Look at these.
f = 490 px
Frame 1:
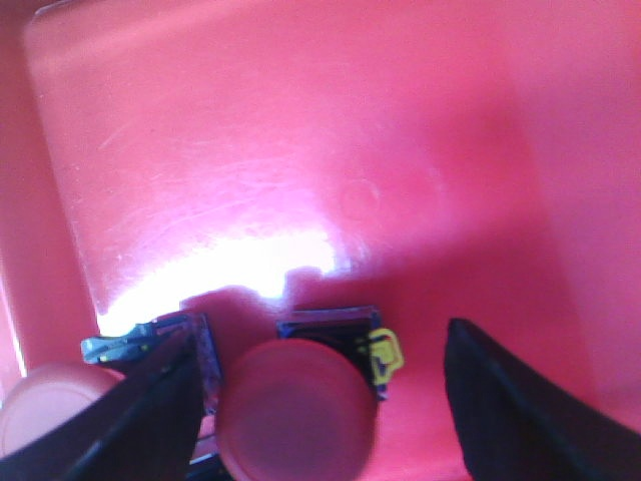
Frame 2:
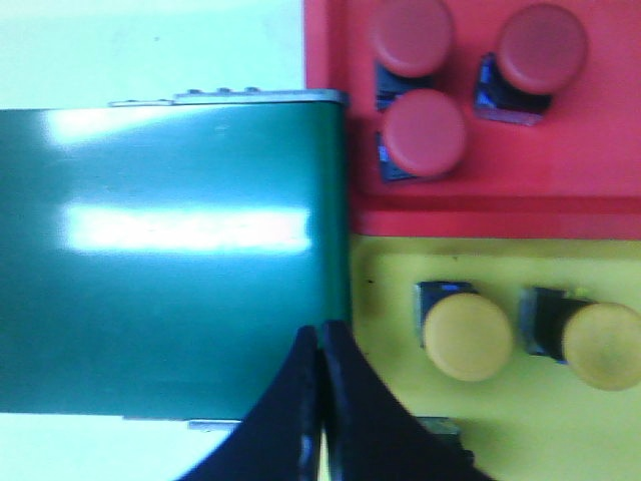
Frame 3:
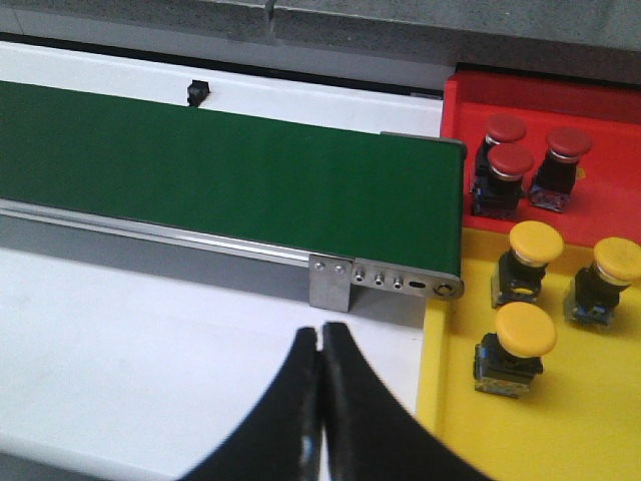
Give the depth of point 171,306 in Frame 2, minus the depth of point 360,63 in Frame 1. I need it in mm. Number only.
46

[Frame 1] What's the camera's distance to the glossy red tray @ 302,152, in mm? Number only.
189

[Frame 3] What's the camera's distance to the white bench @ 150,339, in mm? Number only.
396

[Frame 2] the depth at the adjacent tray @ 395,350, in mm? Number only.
295

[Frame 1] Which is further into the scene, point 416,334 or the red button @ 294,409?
point 416,334

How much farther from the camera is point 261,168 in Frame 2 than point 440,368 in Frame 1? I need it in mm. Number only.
45

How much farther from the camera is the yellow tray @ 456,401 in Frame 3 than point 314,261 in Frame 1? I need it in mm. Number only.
172

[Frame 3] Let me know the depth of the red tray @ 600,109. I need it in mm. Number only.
571

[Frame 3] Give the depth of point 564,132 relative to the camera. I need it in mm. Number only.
443

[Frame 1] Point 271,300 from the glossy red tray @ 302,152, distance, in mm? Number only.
58

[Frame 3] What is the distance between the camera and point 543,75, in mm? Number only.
573

